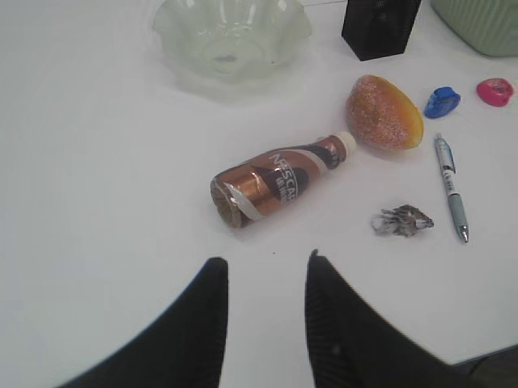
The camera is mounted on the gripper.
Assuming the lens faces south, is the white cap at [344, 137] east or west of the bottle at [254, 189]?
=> west
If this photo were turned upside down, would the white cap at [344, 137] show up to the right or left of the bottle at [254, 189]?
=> left
